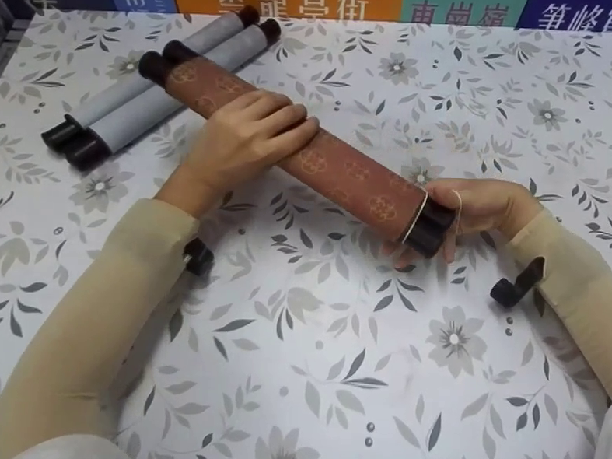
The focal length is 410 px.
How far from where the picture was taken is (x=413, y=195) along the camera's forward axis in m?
0.425

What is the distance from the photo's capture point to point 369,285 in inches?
19.09

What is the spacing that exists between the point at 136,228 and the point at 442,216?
30.3 cm

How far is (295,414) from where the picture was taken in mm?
422

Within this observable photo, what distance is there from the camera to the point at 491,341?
17.71 inches

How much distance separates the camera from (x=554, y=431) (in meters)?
0.406

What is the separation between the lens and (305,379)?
43.8 cm

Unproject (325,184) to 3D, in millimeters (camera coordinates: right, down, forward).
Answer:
(21, -47, 425)

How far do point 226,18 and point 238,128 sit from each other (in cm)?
35.9

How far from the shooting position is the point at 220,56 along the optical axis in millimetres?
621

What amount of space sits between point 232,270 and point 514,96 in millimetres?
523

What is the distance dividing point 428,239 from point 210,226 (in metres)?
0.272

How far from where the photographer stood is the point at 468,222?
1.556 ft

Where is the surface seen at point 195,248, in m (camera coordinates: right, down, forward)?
(-0.114, 0.019, 0.444)

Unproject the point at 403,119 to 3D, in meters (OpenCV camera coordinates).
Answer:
(0.148, -0.167, 0.609)

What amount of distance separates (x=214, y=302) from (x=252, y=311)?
4.5 centimetres

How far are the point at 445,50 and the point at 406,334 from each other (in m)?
0.508

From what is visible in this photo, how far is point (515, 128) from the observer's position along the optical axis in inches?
23.68
